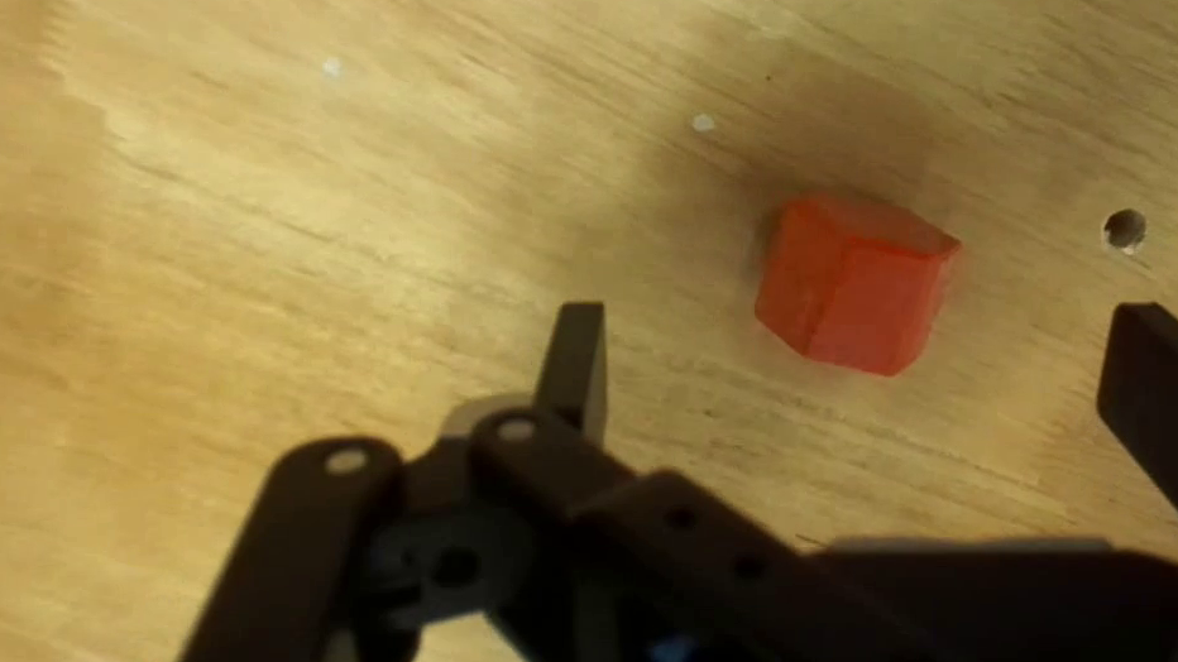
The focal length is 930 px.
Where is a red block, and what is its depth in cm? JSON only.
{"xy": [857, 291], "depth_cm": 18.5}
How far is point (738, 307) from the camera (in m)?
0.23
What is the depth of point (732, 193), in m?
0.22
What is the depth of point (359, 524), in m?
0.10
